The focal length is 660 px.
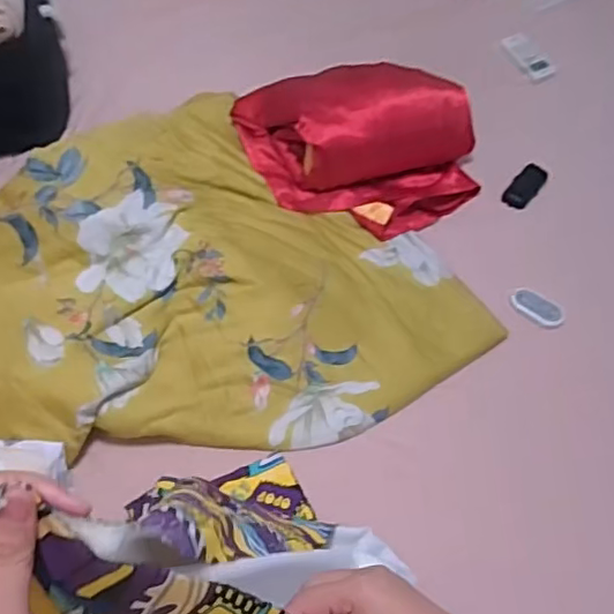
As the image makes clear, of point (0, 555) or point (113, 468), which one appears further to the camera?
point (113, 468)

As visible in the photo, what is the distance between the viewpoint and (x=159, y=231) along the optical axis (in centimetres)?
111.2

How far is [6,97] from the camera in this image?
66.15 inches

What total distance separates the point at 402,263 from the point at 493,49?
2.336 ft

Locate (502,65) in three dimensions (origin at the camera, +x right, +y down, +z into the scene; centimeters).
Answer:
(41.3, -49.7, 156.9)

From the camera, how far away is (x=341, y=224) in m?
1.24

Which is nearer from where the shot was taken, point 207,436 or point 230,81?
point 207,436

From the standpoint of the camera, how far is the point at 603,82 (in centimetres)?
149.2

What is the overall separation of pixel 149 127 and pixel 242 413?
54.0 cm

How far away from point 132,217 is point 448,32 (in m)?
0.96

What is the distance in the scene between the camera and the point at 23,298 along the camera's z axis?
1.04 metres

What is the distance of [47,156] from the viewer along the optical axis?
1.16 metres

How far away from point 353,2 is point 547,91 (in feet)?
1.65

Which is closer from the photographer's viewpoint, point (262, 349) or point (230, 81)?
point (262, 349)

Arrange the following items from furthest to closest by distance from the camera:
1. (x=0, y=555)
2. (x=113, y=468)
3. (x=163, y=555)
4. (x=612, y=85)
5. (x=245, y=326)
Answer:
(x=612, y=85)
(x=245, y=326)
(x=113, y=468)
(x=163, y=555)
(x=0, y=555)

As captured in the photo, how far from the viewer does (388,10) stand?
5.612 feet

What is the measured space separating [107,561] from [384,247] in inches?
38.64

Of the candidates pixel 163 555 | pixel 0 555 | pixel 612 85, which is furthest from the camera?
pixel 612 85

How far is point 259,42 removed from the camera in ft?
5.50

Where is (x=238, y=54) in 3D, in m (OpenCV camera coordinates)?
(-0.164, -0.554, 1.645)

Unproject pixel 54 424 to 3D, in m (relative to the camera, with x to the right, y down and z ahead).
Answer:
(-0.370, 0.173, 0.933)

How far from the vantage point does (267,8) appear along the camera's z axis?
1.68 meters

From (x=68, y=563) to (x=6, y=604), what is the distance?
1.30 inches
